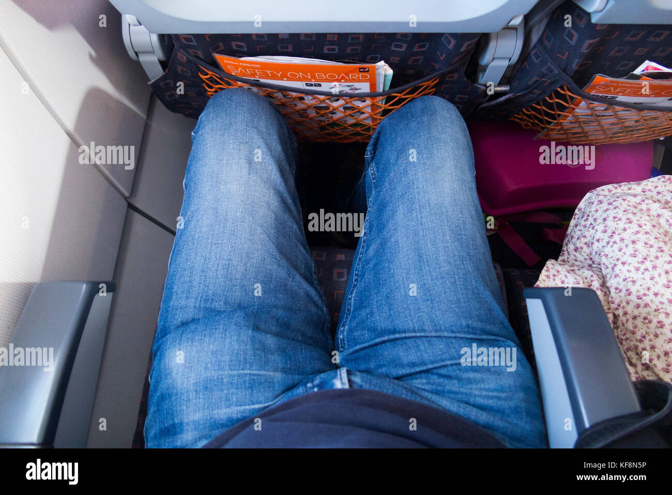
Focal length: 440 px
What's the as-the-crow-flies distance from the magenta bag at (544, 177) to the blue jeans at (279, 297)? Answer: roughly 23.7 inches
Please tell me the depth of the blue jeans as seen from the camera. Answer: roughly 22.0 inches
Farther one, the dark navy shirt or the orange mesh net at (327, 107)? Answer: the orange mesh net
Seen from the camera, which is farther off, the magenta bag at (544, 177) or the spot at (242, 92)? Answer: the magenta bag at (544, 177)
Depth-wise, which is further back, the spot at (427, 139) or the spot at (41, 187)? Answer: the spot at (427, 139)
camera to the spot at (142, 169) distance pls Answer: roughly 29.5 inches
In the actual world, the dark navy shirt at (353, 423) is how far from the orange mesh net at (327, 107)? Answer: roughly 17.8 inches
What is the Euclidean distance between the spot at (242, 92) and the spot at (142, 169)? Answer: roughly 9.4 inches
